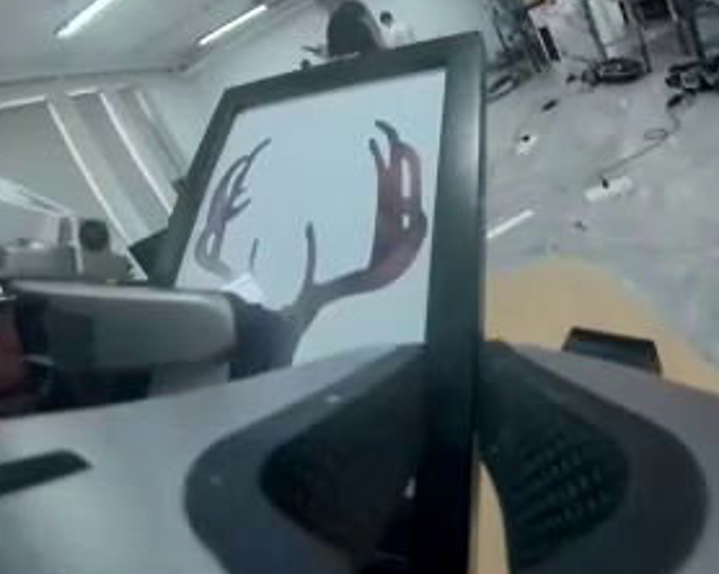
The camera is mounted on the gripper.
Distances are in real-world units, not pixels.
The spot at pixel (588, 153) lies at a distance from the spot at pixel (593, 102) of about 0.90 m.
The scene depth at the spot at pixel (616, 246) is 1.31 m.
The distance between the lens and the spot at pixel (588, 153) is 1.91 m.
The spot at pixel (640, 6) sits 2.27 m from the camera.
